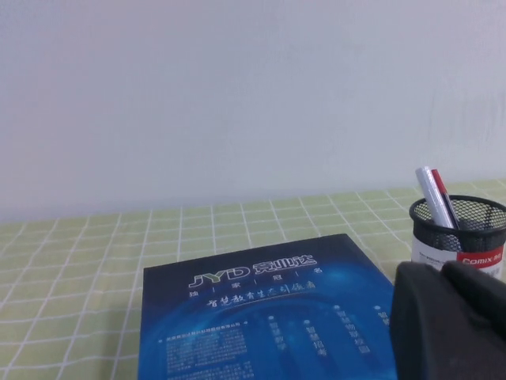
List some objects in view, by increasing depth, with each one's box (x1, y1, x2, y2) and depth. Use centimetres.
- black mesh pen holder: [409, 196, 506, 276]; 41.9 cm
- red pen: [432, 169, 459, 230]; 46.7 cm

